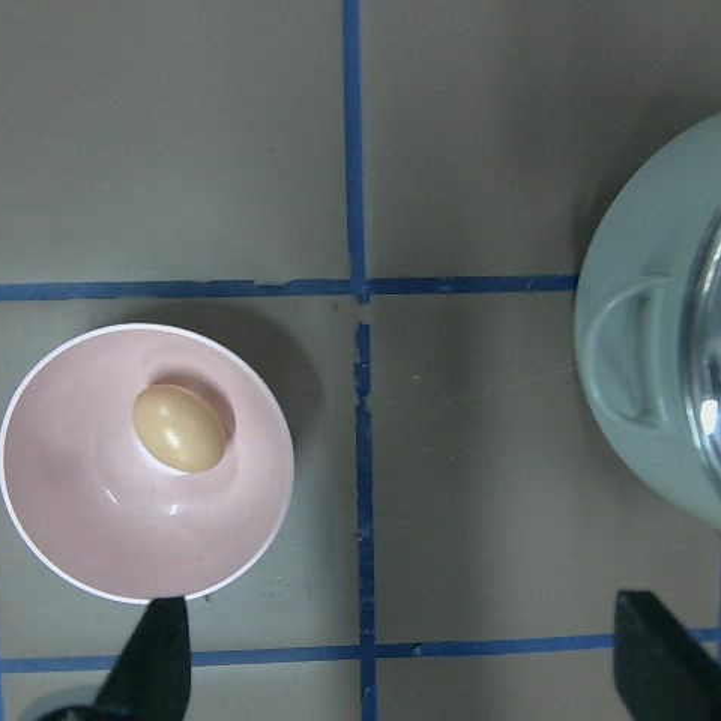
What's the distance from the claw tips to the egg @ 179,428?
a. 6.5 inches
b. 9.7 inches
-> b
